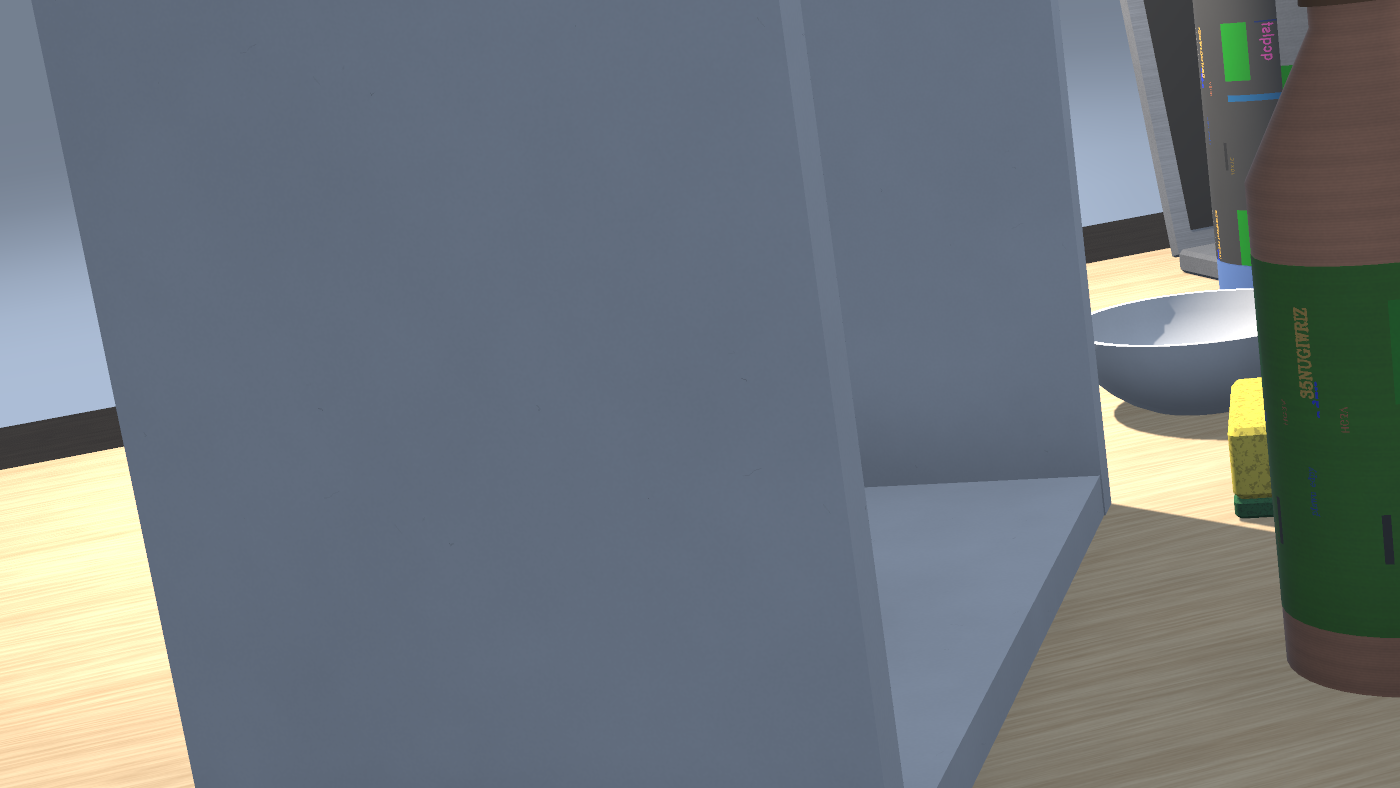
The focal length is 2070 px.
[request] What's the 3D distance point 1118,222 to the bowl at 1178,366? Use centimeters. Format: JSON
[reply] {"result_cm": 473.7}
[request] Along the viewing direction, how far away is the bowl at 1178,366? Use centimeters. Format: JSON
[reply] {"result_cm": 74.6}
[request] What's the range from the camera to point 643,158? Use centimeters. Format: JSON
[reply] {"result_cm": 39.1}
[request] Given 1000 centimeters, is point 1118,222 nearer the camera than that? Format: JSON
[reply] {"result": true}
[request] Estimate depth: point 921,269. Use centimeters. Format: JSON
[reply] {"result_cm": 67.0}
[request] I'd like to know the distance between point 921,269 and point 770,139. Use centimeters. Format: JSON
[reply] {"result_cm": 29.4}
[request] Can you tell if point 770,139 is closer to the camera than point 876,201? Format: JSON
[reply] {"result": true}
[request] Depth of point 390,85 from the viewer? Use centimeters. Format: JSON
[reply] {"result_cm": 40.5}
